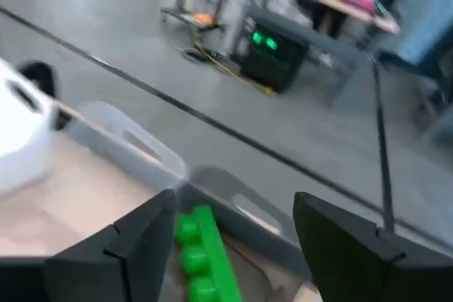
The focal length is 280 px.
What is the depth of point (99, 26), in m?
2.664
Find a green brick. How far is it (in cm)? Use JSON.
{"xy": [202, 255], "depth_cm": 26.0}
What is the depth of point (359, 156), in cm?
220.1
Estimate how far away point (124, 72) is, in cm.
219.2
